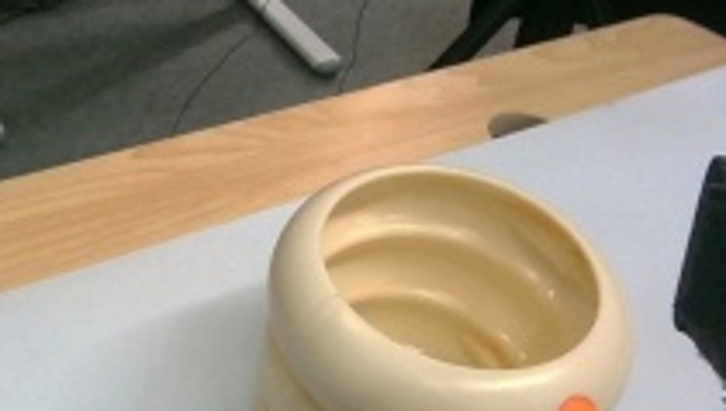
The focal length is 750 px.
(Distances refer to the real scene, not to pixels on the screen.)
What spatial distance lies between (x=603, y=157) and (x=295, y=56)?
1.300 m

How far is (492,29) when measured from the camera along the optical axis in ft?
5.173

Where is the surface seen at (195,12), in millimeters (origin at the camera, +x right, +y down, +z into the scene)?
(-410, -473, 1770)

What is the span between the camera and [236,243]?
34.7 cm

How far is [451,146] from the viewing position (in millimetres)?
468

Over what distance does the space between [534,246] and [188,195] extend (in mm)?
206

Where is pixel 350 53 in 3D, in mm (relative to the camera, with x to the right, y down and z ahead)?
(-32, -352, 1734)

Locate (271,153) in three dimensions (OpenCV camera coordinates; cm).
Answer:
(-5.4, -3.0, 43.5)

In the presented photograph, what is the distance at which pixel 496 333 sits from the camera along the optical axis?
276 millimetres

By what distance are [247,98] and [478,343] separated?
4.302ft

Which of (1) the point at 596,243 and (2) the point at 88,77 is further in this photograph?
(2) the point at 88,77

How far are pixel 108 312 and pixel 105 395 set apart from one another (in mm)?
41

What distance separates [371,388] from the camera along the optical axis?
7.68 inches

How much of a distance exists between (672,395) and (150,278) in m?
0.218

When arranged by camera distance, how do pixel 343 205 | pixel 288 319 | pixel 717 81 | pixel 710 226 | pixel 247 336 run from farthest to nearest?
pixel 717 81 > pixel 247 336 > pixel 343 205 > pixel 288 319 > pixel 710 226

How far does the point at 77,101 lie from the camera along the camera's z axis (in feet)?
4.681

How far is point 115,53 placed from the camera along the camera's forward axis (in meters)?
1.585

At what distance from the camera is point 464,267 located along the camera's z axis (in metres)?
0.272

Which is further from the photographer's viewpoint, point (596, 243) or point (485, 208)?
point (596, 243)

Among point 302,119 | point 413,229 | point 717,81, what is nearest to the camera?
point 413,229

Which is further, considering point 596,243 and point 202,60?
point 202,60

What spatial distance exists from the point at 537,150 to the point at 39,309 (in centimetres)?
28.3

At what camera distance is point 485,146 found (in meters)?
0.438
